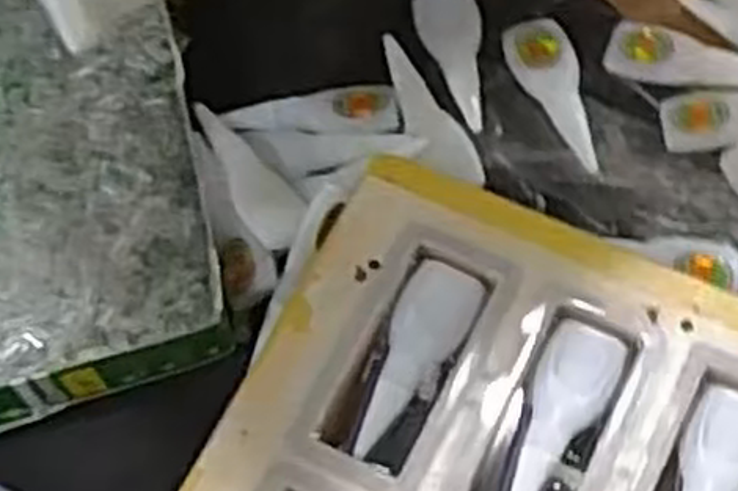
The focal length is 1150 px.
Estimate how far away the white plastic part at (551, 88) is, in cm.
53.4
